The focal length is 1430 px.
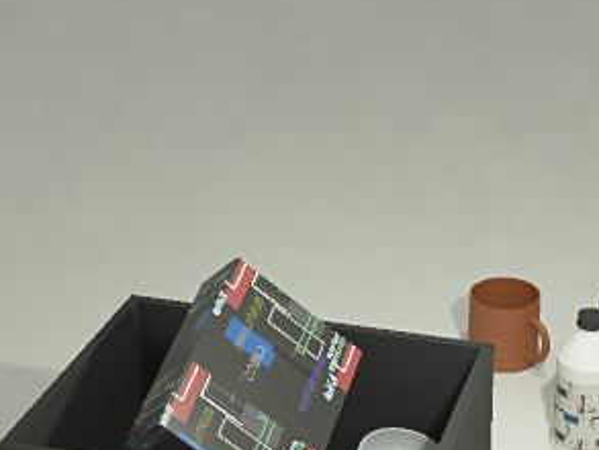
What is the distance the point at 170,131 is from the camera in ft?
8.413

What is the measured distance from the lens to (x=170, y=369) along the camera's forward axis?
4.317 feet

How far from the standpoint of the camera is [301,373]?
4.465 feet

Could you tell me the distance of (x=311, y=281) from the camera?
6.671 ft

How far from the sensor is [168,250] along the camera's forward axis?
213.8cm

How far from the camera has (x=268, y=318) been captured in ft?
4.483
